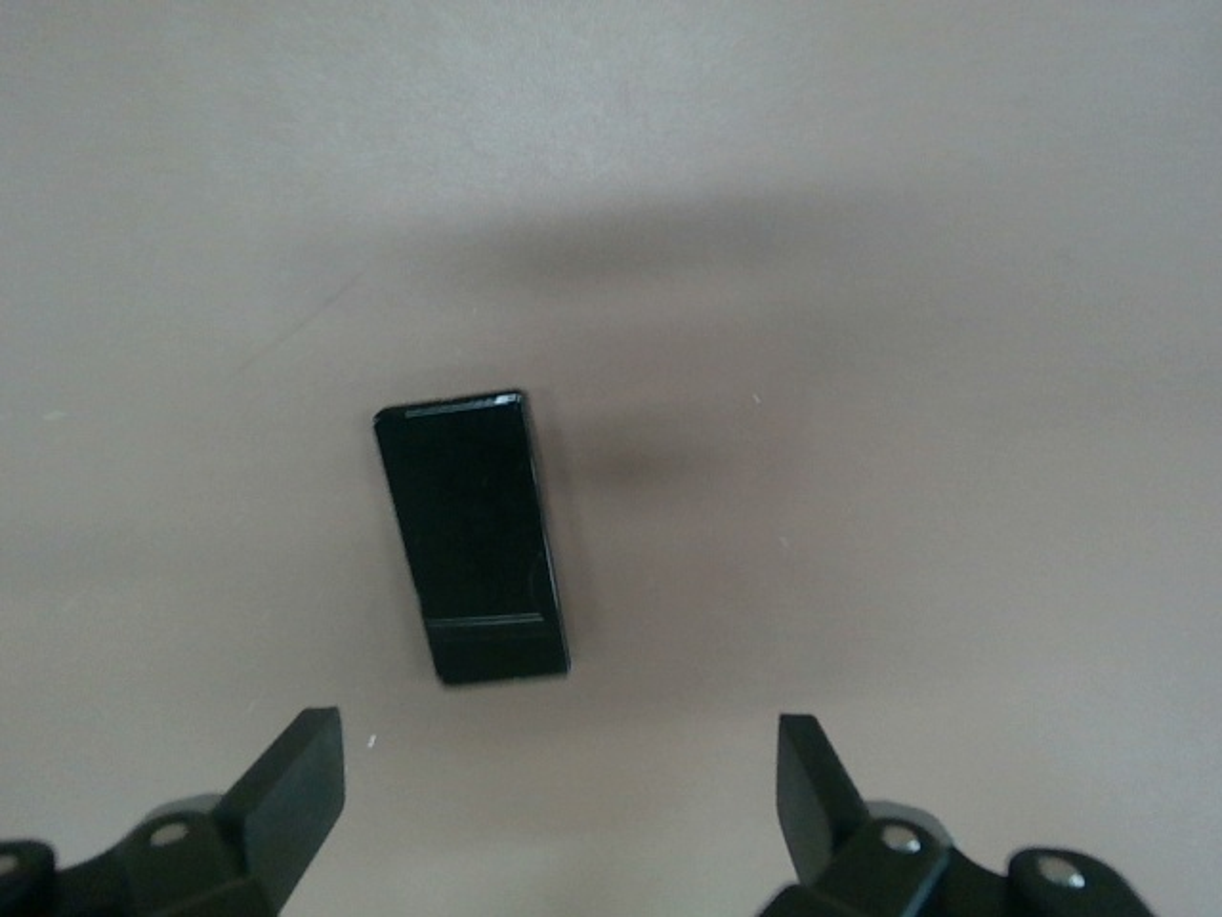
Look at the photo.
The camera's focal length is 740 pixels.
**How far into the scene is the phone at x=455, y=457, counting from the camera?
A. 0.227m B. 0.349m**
B

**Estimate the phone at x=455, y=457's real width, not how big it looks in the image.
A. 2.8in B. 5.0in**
A

